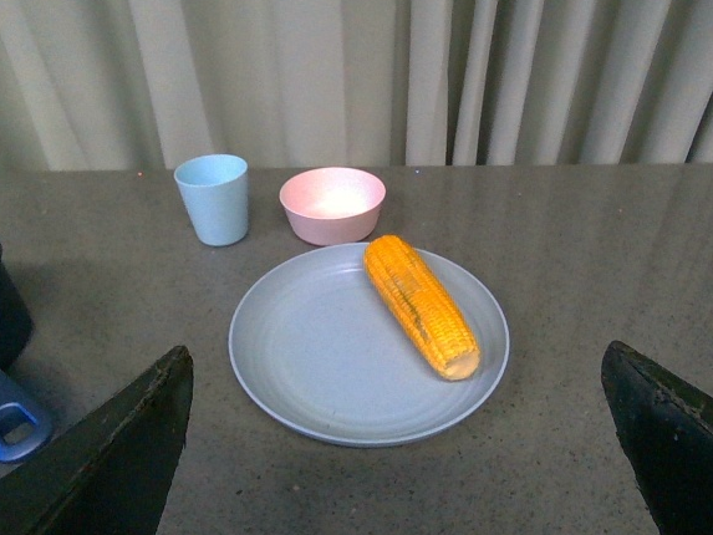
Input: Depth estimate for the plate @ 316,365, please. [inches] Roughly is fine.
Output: 16in
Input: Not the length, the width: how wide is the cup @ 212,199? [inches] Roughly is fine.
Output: 3in
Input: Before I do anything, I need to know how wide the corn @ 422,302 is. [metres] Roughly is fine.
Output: 0.05m
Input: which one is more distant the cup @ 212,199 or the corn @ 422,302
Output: the cup
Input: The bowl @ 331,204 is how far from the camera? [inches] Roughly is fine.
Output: 24in
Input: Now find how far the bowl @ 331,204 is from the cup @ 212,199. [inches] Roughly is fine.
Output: 6in
